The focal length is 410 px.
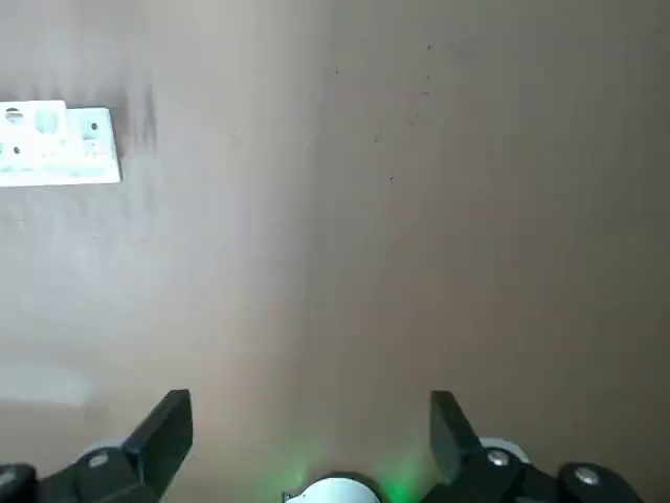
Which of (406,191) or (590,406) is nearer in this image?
(406,191)

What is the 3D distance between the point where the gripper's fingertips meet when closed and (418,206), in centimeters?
44.7

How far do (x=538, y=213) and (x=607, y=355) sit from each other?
25.6 cm

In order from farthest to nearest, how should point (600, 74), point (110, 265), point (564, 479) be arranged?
point (110, 265) > point (600, 74) > point (564, 479)

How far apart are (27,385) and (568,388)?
87.7 centimetres

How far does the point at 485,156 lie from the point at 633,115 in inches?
7.72

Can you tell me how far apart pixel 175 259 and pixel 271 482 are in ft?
1.378

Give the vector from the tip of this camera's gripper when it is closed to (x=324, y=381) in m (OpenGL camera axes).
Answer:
(-0.011, -0.150, -0.489)

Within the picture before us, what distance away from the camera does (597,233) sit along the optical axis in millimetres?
568

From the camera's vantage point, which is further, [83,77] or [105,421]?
[105,421]

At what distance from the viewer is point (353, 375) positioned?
639 mm

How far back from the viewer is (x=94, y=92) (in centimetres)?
54.3

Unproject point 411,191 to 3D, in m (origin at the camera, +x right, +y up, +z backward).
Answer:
(0.105, 0.086, -0.563)

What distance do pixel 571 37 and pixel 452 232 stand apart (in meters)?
0.284

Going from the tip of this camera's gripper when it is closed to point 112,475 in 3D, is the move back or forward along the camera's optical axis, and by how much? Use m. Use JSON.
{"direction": "back", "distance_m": 0.065}

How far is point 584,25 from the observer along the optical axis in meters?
0.503

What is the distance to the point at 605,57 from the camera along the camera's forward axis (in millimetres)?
511

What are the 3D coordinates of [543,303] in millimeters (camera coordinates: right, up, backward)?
(307, -74, -598)

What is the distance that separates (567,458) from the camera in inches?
26.16

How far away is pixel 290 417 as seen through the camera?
2.176 feet

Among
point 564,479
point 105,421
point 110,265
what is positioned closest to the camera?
point 564,479

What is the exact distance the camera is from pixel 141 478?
4.08 inches

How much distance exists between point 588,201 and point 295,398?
0.525 m

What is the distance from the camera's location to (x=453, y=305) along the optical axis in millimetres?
604

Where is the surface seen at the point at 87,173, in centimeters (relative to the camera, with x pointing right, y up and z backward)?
(-34.8, 11.2, -56.3)

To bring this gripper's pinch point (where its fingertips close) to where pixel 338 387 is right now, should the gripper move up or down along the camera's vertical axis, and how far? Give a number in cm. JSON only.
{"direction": "down", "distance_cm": 15.9}
